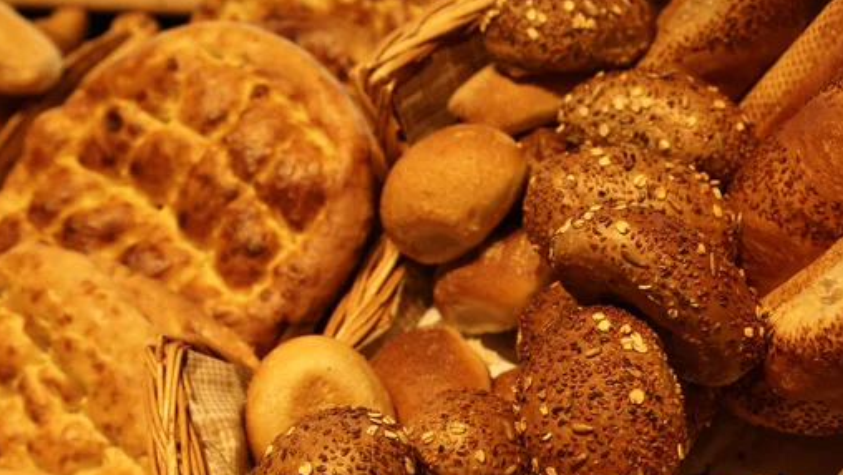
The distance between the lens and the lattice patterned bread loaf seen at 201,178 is 96.6 cm.
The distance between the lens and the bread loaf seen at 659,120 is 80.8 cm.
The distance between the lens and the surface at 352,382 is 80.7 cm.
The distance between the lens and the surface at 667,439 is 69.5 cm.
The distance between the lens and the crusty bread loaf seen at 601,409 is 69.0 cm.
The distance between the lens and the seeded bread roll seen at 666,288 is 69.7 cm.
